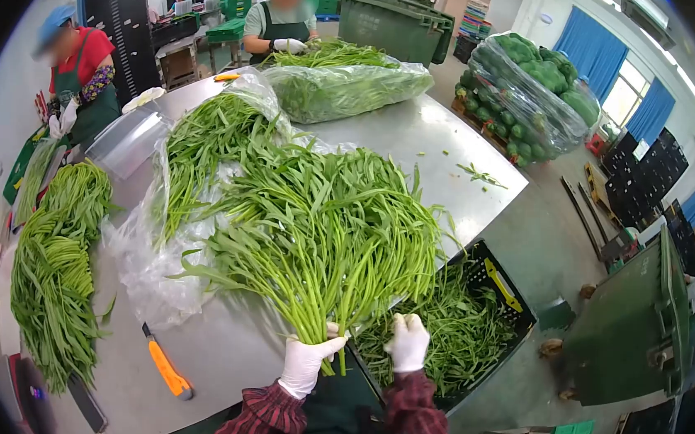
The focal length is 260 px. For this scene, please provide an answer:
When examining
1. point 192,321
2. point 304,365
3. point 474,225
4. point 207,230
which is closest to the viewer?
point 304,365

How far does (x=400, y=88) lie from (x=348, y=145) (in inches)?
13.66

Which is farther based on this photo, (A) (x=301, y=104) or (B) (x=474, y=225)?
(A) (x=301, y=104)

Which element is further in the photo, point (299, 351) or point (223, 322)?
point (223, 322)

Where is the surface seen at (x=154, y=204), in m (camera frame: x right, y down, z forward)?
(-0.471, -0.037, 0.491)

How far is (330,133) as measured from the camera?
2.888 feet

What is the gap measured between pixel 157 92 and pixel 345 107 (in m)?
1.46

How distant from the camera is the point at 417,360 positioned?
36.3 cm

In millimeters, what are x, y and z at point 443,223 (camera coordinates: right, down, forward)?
(262, 16, 661)

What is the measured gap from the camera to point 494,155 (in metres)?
0.93

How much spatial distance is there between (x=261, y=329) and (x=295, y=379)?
0.562ft

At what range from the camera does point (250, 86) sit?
779 mm

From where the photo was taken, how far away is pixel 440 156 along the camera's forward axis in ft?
2.73

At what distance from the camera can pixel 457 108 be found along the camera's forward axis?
2.67 meters

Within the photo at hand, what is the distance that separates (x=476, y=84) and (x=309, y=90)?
241.9cm

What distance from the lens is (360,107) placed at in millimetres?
864

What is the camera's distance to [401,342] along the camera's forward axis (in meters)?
0.38

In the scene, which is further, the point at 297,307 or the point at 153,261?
the point at 153,261

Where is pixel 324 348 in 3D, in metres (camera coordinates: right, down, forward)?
(-0.034, 0.194, 0.341)

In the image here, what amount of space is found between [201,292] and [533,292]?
214.5 centimetres

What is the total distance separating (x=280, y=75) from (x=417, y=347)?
2.883 ft

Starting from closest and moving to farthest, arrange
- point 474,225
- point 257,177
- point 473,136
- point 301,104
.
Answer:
point 257,177 → point 474,225 → point 301,104 → point 473,136

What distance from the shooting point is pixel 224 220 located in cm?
56.7
